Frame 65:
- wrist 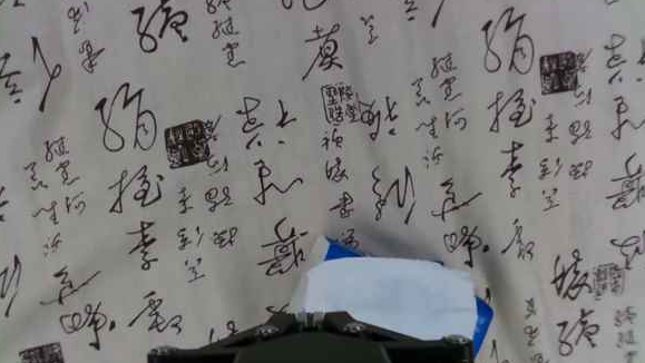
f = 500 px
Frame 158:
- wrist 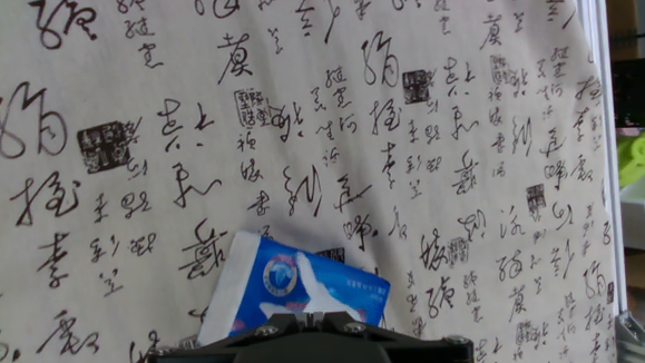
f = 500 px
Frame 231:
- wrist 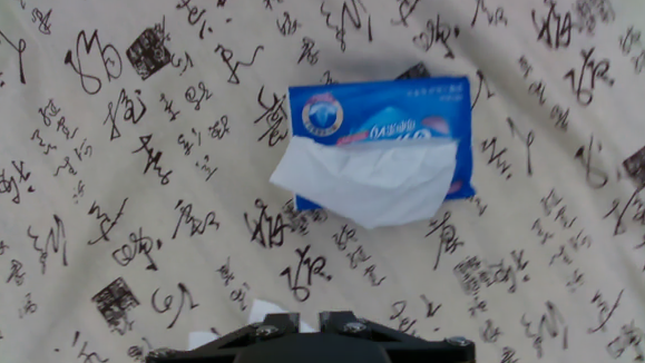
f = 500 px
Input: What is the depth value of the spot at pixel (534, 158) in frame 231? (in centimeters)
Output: 42.5 cm
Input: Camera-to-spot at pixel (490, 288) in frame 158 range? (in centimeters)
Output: 60.9 cm
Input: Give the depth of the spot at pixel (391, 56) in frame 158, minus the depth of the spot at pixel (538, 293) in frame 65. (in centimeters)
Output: 10.3 cm
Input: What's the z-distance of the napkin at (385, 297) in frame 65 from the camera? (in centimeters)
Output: 34.8 cm
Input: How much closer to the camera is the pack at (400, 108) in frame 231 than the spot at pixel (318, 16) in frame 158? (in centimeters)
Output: 10.6 cm
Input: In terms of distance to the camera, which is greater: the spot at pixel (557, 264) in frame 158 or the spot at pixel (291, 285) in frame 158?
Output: The spot at pixel (557, 264) in frame 158
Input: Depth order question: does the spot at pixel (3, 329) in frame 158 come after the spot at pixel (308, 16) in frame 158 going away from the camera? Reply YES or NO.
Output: NO
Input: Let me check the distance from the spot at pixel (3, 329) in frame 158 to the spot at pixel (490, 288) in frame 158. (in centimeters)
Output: 50.0 cm
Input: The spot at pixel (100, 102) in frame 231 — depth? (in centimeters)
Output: 40.1 cm
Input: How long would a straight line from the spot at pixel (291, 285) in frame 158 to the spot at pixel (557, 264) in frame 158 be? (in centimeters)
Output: 43.9 cm
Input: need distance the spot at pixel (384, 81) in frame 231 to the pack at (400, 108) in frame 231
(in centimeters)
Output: 2.4 cm
